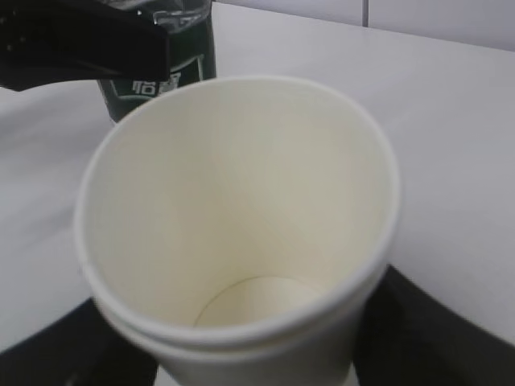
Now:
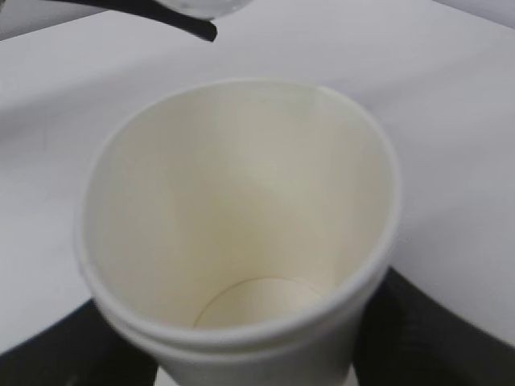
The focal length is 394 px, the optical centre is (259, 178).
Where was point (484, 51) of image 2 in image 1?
[337, 43]
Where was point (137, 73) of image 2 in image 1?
[46, 100]
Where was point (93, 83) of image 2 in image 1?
[3, 114]
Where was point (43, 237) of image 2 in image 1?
out of view
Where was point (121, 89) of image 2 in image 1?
[32, 114]
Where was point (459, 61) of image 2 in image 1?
[319, 51]
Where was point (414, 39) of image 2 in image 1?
[285, 42]
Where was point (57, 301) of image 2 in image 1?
out of view
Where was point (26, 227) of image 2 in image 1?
out of view
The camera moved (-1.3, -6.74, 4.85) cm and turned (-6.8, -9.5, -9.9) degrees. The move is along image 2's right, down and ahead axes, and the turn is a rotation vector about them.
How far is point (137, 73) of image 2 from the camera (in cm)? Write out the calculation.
Same point in image 1: (46, 100)
Lens distortion: small
Without the rotation = (46, 100) rotated by (6.8, 9.5, 9.9) degrees = (138, 28)
Disparity in y = 28 − 73 = -45 px
Pixels from centre = 28 − 178 = -150 px
Depth = (focal length × move down − pixels from centre × move ahead) / disparity = (394 × (-6.74) − (-150) × 4.85) / (-45) = (-2655.56 − (-727.5)) / (-45) = -1928.06 / (-45) = 42.8 cm
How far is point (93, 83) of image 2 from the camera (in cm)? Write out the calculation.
Same point in image 1: (3, 114)
Lens distortion: small
Without the rotation = (3, 114) rotated by (6.8, 9.5, 9.9) degrees = (98, 37)
Disparity in y = 37 − 83 = -46 px
Pixels from centre = 37 − 178 = -141 px
Depth = (focal length × move down − pixels from centre × move ahead) / disparity = (394 × (-6.74) − (-141) × 4.85) / (-46) = (-2655.56 − (-683.85)) / (-46) = -1971.71 / (-46) = 42.9 cm
